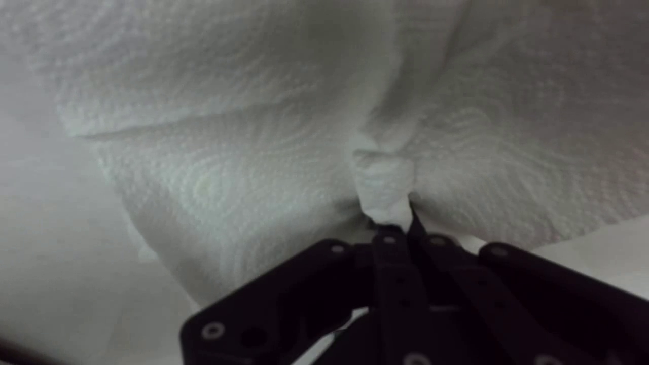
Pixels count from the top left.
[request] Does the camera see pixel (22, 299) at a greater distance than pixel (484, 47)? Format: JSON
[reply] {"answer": true}
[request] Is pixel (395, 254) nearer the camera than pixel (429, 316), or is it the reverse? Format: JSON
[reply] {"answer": "pixel (429, 316)"}
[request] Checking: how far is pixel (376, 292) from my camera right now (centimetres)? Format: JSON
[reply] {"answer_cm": 9.6}
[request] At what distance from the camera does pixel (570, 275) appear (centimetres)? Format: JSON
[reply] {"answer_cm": 10.9}
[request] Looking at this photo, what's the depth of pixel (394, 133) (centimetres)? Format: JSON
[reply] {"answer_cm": 13.9}
